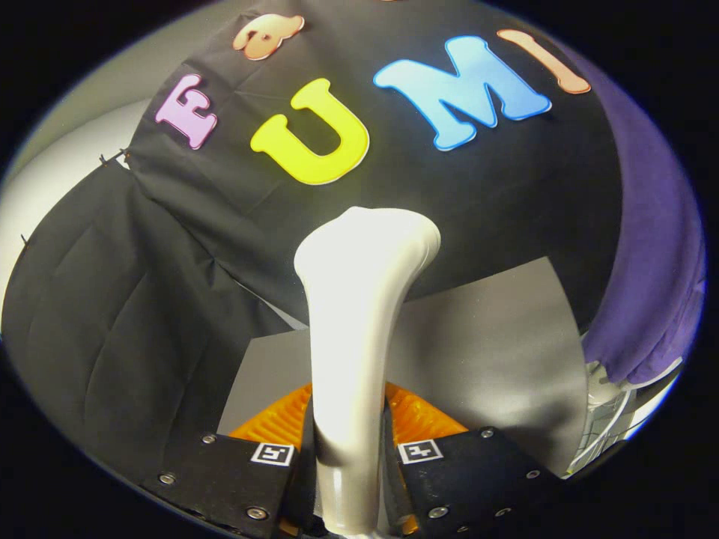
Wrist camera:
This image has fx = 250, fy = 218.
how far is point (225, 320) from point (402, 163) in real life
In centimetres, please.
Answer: 89.6 centimetres
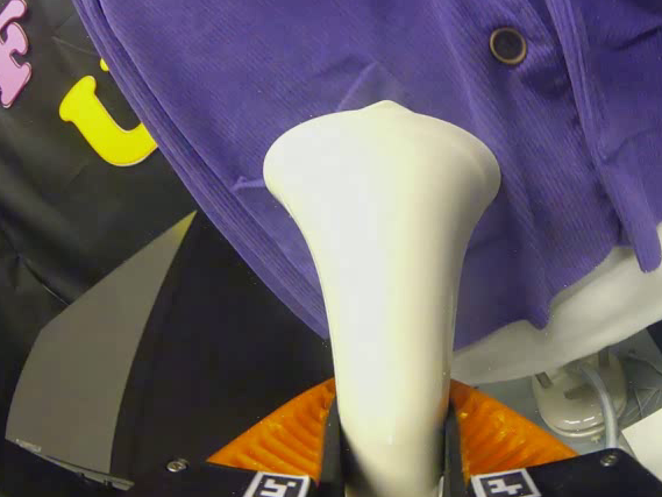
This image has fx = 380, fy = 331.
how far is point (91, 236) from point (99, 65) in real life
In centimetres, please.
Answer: 51.7 centimetres
